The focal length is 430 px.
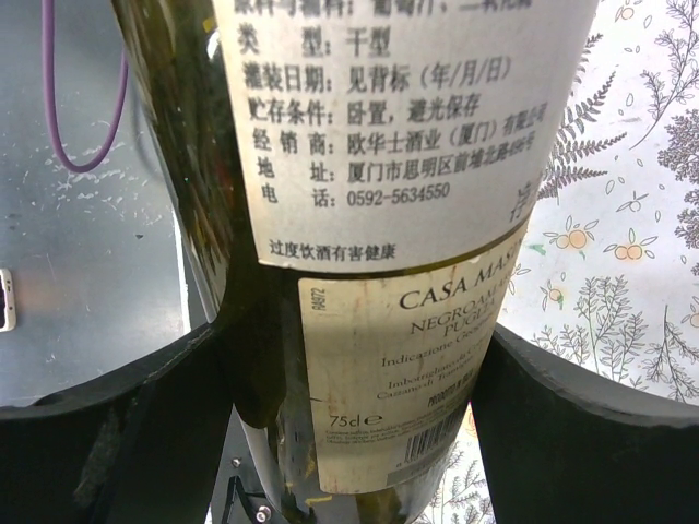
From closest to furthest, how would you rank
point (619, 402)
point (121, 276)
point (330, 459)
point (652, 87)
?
point (619, 402) < point (330, 459) < point (652, 87) < point (121, 276)

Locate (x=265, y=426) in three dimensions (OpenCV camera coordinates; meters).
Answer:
(-0.021, 0.038, 0.102)

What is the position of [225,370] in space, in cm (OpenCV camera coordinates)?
(-3.6, 2.9, 11.9)

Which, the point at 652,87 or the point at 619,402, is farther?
the point at 652,87

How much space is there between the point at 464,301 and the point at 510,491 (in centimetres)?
5.7

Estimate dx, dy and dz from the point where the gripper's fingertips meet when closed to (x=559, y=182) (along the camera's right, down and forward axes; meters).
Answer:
(0.151, -0.080, 0.160)

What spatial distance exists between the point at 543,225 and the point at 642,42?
0.451ft

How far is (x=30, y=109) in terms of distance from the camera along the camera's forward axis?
0.526 m

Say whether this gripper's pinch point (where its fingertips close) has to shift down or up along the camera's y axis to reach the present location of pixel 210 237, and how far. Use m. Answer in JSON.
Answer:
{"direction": "up", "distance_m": 0.024}

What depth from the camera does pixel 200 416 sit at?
0.349ft

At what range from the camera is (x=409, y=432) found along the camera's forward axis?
0.095 meters

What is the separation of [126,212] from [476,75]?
1.621 ft

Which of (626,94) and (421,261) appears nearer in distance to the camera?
(421,261)

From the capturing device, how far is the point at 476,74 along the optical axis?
5.0 centimetres

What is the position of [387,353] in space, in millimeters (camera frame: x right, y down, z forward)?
(6, 15, 76)

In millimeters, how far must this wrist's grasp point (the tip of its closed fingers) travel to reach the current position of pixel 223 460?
348

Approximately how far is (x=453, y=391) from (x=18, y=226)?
2.096ft

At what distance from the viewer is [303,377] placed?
3.22 inches

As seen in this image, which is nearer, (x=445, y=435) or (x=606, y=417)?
(x=606, y=417)

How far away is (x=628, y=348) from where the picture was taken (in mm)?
296

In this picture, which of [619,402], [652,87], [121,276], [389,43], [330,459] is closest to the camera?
[389,43]

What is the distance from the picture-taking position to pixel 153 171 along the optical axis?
45.0 cm

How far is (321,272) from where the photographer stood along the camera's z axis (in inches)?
2.54

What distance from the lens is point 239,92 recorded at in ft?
0.170

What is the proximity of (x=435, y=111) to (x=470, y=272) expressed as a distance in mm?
28

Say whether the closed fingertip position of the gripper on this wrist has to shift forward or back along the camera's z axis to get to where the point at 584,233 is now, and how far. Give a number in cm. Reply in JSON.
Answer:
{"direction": "forward", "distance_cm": 15.5}

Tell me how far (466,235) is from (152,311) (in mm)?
460
